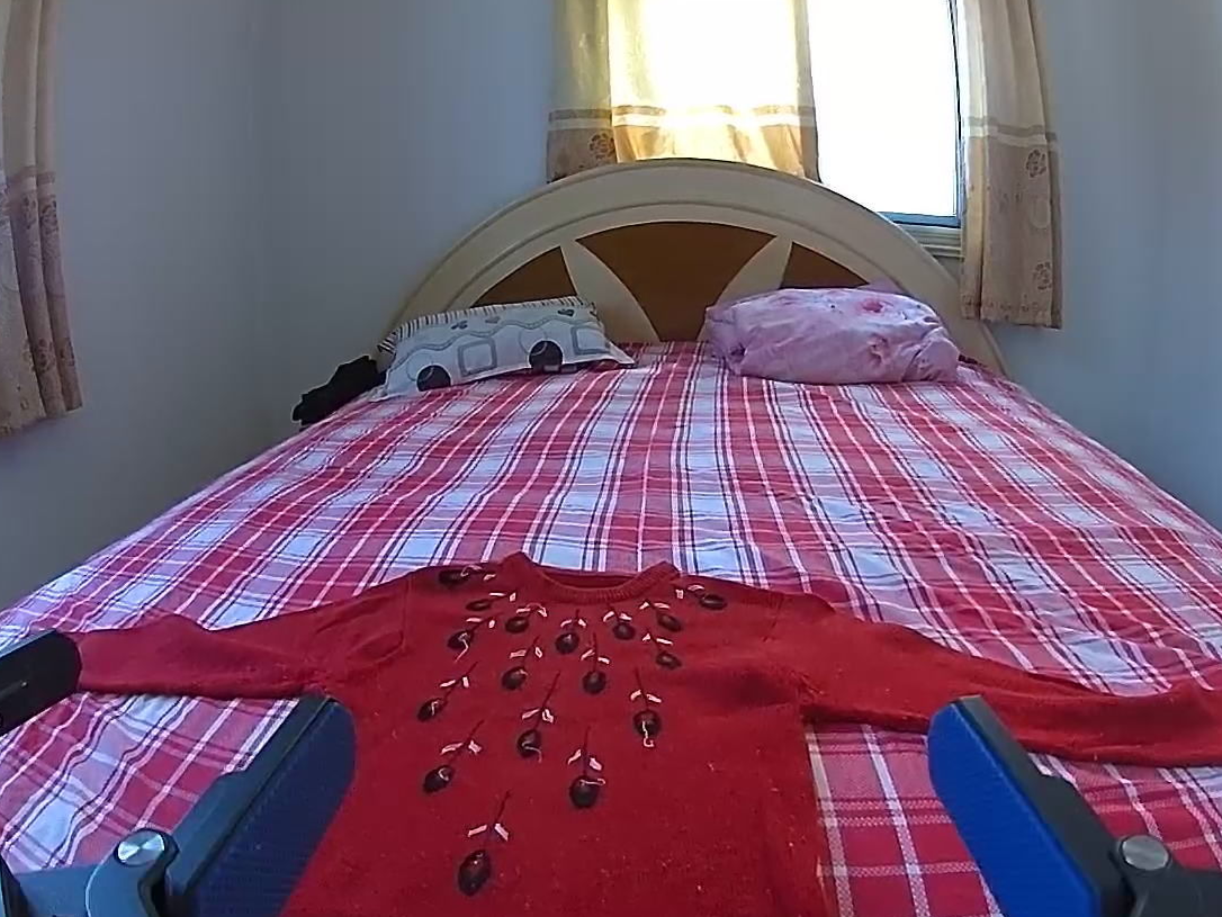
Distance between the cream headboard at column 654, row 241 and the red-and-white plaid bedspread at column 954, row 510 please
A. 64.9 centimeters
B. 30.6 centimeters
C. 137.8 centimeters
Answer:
C
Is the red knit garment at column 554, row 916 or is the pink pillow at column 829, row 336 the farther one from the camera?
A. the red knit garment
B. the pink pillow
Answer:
B
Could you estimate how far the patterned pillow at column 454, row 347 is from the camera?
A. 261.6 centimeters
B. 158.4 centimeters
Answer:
B
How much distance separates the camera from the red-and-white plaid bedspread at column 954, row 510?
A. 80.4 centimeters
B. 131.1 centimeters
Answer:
A
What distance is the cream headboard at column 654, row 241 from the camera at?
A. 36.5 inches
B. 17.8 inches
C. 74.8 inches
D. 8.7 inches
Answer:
C
